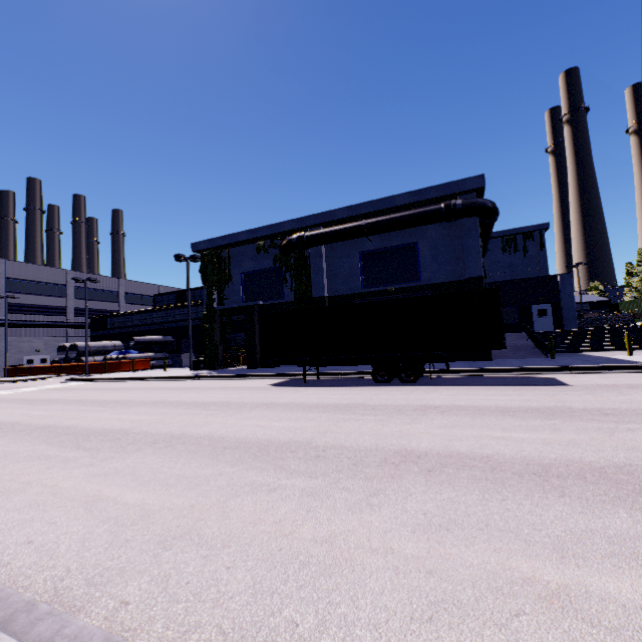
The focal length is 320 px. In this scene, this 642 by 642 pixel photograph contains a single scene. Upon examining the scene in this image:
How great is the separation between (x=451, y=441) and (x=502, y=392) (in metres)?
5.42

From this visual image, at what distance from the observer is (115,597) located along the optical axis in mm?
2486

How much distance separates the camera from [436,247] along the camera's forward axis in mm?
20203

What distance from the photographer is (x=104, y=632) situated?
6.86 ft

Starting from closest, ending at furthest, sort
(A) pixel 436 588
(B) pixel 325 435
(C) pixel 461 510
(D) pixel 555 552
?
1. (A) pixel 436 588
2. (D) pixel 555 552
3. (C) pixel 461 510
4. (B) pixel 325 435

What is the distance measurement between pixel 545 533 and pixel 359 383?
36.9ft

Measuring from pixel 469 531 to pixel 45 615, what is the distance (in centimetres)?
344

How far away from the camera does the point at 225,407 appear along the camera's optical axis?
1033 centimetres

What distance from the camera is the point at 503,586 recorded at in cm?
236

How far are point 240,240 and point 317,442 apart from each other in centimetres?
2156

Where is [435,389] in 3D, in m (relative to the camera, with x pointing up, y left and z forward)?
(-2.41, -4.03, 11.27)

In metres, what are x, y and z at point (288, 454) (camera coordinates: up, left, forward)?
(-2.29, 0.56, 5.49)

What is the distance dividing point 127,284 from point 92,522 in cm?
6234

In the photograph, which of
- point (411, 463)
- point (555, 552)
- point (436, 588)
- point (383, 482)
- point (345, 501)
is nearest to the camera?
point (436, 588)

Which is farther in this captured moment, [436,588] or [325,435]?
[325,435]

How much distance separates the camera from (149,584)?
2605 millimetres

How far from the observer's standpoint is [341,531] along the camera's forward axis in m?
3.17

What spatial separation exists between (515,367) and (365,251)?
11792 millimetres

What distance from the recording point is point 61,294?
155 feet

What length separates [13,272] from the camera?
138ft

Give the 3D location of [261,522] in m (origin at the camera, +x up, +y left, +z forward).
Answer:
(-2.15, 0.64, 3.43)

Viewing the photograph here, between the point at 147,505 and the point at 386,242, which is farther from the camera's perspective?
the point at 386,242

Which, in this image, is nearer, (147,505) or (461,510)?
(461,510)
